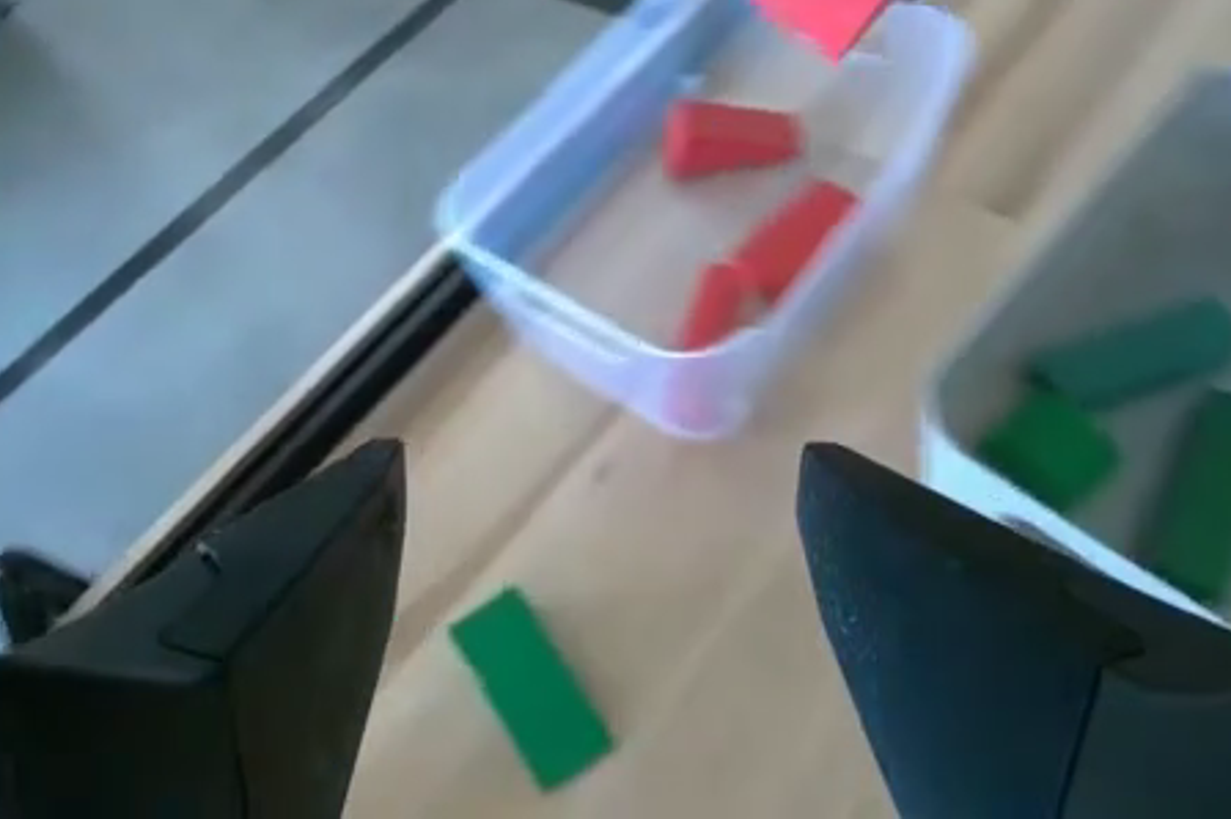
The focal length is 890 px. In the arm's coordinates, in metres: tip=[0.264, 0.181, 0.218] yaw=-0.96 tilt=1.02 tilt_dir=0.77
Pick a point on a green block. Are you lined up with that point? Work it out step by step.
Green block: at (534, 691)
Spot straight below the gripper: (744, 807)
Gap right in the picture ≈ -0.070 m
Gap up in the picture ≈ 0.040 m
Picture right, in the arm's axes = (cos(yaw), sin(yaw)) = (cos(-0.96), sin(-0.96)) = (0.574, -0.819)
Picture up, in the arm's axes = (-sin(yaw), cos(yaw)) = (0.819, 0.574)
Move = gap right × picture right + gap up × picture up = -0.070 × (0.574, -0.819) + 0.040 × (0.819, 0.574) = (-0.007, 0.080) m
Target = tip + move = (0.264, 0.181) + (-0.007, 0.080) = (0.257, 0.261) m
Distance to move = √((-0.007)² + 0.080²) = 0.080 m
Lined up (within 0.02 m)? 0.080 ≥ 0.02, so no
